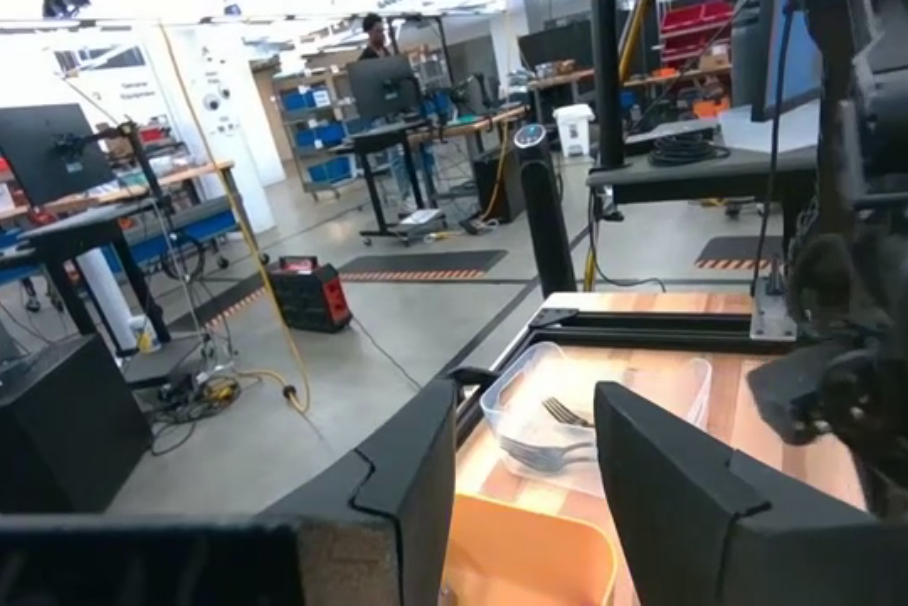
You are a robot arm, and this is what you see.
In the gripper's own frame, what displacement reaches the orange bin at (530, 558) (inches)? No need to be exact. 1 in to the right, 10 in down and 9 in forward
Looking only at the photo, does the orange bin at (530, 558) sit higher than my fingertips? nope
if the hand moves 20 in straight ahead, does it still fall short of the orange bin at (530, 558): nope
